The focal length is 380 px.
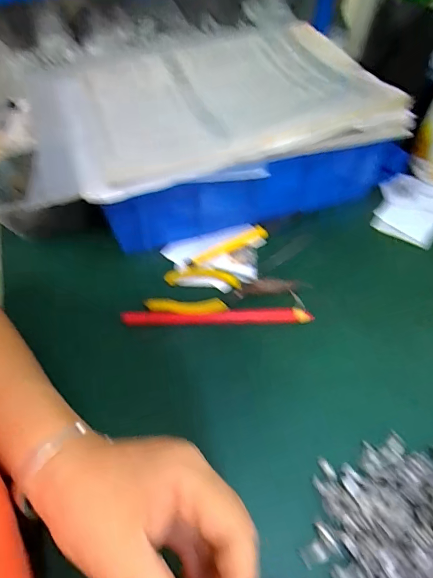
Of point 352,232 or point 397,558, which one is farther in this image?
point 352,232

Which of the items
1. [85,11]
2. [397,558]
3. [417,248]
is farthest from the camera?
[85,11]

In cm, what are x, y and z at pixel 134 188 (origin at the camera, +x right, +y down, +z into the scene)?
(-6.5, -7.9, 30.2)

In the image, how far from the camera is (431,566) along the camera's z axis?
8.44 inches

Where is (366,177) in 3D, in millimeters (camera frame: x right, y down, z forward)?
(156, -117, 399)

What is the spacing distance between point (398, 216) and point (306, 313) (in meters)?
0.164

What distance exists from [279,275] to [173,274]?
3.94 inches

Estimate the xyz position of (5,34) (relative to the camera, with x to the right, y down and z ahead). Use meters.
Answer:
(-1.111, -1.343, 2.022)

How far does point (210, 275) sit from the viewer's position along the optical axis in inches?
14.33

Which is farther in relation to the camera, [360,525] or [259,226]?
[259,226]

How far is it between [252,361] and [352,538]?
5.63 inches

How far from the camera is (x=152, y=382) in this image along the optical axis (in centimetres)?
33.7

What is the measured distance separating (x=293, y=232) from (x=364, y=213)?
0.084 meters

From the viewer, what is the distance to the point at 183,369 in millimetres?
336

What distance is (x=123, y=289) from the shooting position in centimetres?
39.5

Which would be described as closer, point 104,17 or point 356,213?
point 356,213

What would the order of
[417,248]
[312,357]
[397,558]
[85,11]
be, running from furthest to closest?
[85,11]
[417,248]
[312,357]
[397,558]

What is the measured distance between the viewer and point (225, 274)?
1.186 ft

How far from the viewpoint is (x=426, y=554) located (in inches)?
8.56

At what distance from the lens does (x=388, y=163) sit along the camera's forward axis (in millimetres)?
400

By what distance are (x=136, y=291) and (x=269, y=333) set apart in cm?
14.5

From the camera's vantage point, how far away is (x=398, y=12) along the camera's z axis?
0.339m

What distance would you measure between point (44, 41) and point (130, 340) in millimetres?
2441
